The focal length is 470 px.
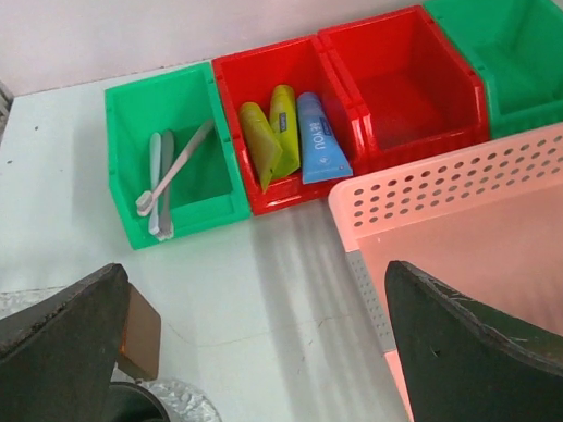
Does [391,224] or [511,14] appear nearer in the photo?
[391,224]

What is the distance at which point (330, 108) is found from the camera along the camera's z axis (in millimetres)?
500

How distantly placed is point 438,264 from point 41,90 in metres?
0.591

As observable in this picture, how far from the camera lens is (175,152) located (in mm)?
546

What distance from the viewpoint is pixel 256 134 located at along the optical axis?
0.477 m

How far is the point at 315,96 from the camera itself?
0.529 meters

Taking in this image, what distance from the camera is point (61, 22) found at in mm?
595

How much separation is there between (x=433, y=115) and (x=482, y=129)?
83 millimetres

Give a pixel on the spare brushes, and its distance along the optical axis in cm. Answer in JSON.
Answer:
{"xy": [163, 176], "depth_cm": 49.6}

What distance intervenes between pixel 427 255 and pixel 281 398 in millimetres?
185

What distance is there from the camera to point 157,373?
40.3cm

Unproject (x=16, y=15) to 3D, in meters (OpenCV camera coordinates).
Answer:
(-0.338, -0.250, 0.580)

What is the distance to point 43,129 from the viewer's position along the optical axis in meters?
0.609

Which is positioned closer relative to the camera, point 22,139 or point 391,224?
point 391,224

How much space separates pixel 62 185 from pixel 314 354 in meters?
0.357

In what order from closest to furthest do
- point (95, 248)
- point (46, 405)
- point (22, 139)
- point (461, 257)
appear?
1. point (46, 405)
2. point (461, 257)
3. point (95, 248)
4. point (22, 139)

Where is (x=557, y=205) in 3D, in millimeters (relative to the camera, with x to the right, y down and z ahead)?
(261, -6, 454)

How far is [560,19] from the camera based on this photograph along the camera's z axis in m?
0.489
